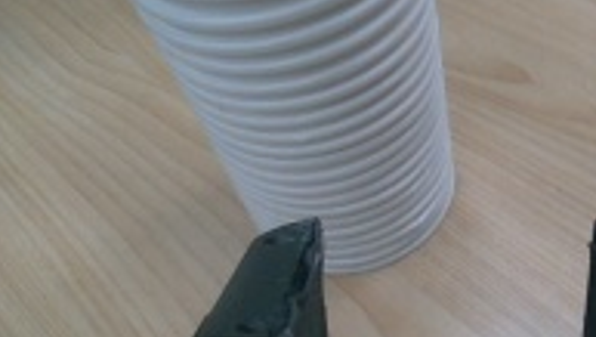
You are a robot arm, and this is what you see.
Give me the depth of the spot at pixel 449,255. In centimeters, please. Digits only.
21.3
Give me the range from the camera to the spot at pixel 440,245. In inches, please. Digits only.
8.5
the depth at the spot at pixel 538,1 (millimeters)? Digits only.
280
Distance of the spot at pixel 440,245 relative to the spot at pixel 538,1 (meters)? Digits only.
0.128
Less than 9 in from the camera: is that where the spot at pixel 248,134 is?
yes
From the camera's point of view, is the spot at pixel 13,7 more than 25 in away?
no
